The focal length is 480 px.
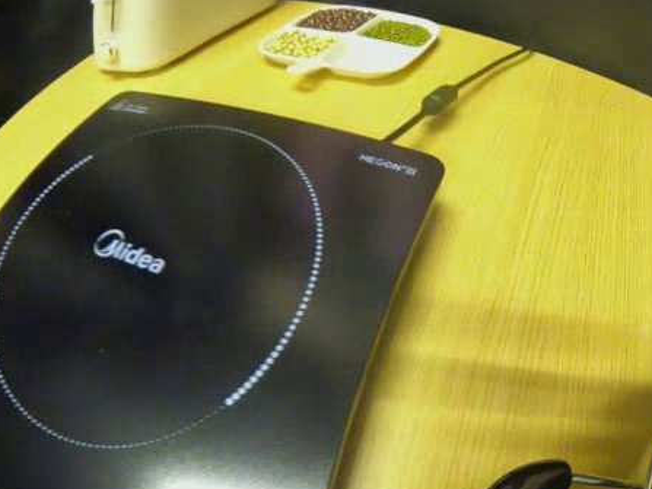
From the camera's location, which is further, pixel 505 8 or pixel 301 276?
pixel 505 8

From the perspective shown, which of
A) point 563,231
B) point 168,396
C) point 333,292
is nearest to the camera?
point 168,396

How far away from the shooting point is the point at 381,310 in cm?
20.4

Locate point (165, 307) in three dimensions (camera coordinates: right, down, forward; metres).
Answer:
(-0.077, 0.027, 0.206)

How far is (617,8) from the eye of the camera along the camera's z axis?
1.175 ft

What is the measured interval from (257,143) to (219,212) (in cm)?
5.7

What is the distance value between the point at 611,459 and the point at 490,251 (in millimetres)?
161

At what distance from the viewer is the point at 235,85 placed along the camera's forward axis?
1.347 ft

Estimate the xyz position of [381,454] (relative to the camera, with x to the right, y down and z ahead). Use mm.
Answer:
(20, 112, 204)

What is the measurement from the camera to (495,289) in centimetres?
26.1

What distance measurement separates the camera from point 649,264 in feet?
0.883

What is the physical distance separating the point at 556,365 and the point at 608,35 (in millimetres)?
403

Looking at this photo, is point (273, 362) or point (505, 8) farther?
point (505, 8)

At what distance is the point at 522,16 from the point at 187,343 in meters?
0.469

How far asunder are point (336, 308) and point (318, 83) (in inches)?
10.90

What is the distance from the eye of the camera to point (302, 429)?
0.172 m

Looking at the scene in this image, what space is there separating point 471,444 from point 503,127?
0.938ft

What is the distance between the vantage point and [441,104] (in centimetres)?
34.1

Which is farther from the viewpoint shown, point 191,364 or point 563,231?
point 563,231

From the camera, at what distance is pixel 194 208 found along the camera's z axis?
241 mm

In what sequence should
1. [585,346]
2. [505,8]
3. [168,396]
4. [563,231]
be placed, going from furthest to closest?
[505,8] > [563,231] > [585,346] > [168,396]

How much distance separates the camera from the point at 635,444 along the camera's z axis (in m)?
0.190

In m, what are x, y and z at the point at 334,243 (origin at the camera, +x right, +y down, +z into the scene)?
(0.004, -0.001, 0.225)
